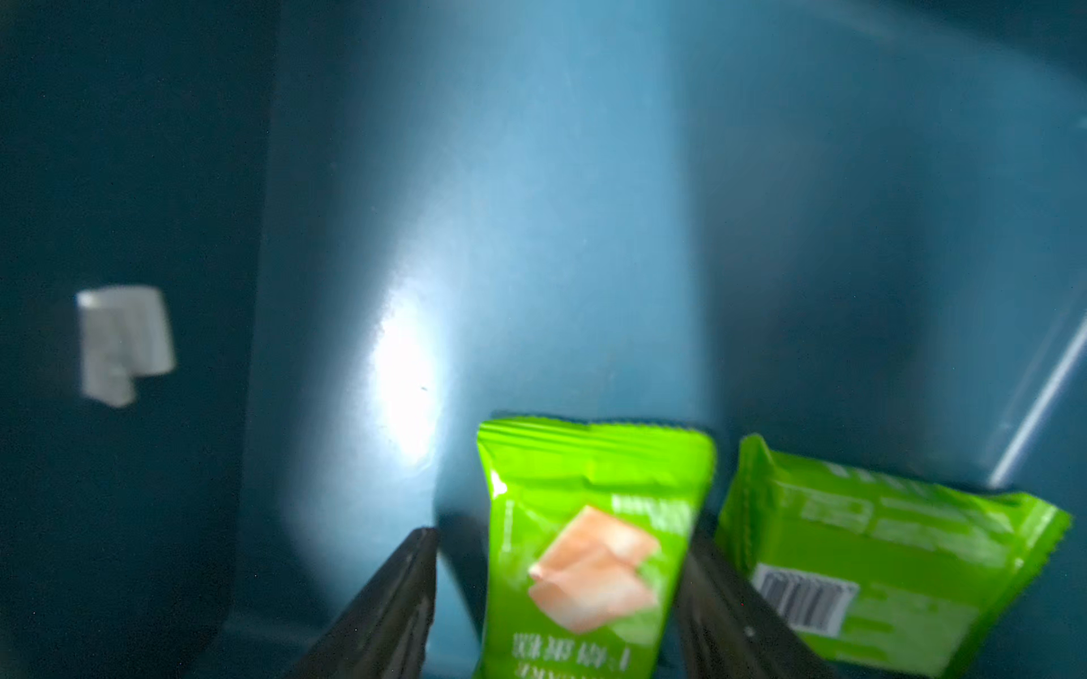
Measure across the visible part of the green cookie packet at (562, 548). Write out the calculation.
Actual span: about 4.4 cm
Opposite edges: (489, 548), (686, 550)
Apparent span = sqrt((686 - 489)^2 + (550 - 548)^2) = 197 px
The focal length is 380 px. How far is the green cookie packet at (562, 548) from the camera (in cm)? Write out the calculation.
Distance from the camera = focal length * actual span / apparent span = 380 * 4.4 / 197 = 8.5 cm
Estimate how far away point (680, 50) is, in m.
0.080
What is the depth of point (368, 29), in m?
0.077
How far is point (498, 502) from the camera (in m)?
0.086
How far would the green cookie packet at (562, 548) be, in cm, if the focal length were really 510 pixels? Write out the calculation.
Distance from the camera = focal length * actual span / apparent span = 510 * 4.4 / 197 = 11.4 cm
